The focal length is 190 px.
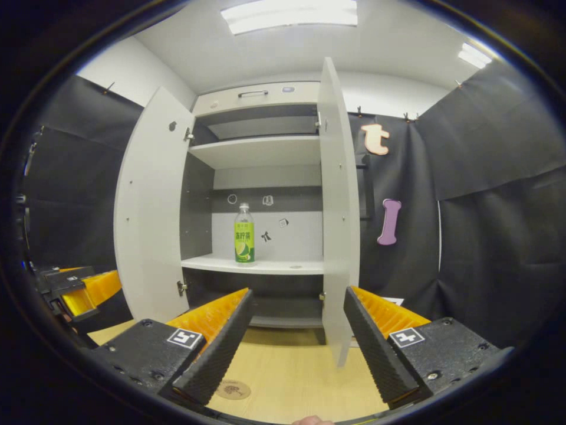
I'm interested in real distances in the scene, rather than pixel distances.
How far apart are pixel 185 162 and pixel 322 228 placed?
1.997 ft

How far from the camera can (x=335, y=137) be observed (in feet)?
1.087

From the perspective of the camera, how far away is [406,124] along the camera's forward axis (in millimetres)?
983

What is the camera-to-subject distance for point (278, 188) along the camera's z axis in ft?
2.620

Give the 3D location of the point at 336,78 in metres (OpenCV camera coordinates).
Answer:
(0.111, -0.336, 0.302)

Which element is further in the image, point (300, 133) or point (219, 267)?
point (300, 133)

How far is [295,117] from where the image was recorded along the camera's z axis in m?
0.644

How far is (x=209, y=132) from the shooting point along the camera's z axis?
71.6 cm

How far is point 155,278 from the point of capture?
429 millimetres

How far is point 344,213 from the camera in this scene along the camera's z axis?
30.1 centimetres

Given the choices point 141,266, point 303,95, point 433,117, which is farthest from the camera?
point 433,117

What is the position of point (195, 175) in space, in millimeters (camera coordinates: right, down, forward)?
(-338, -161, 660)

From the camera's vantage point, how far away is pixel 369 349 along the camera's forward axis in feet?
0.234

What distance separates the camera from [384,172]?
97.0 centimetres

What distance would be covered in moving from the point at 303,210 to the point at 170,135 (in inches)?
23.68

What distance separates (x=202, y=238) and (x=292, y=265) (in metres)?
0.399

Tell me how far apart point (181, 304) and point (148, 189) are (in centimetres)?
45.2

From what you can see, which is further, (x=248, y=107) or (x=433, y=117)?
(x=433, y=117)

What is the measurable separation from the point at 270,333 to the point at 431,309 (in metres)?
1.037

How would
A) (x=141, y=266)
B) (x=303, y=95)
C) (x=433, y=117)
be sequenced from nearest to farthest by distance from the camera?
(x=141, y=266) → (x=303, y=95) → (x=433, y=117)

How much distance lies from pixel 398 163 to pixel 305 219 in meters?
0.745

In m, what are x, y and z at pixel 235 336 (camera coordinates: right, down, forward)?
(-0.032, 0.088, 0.093)

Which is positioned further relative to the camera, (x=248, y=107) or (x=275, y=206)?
(x=275, y=206)
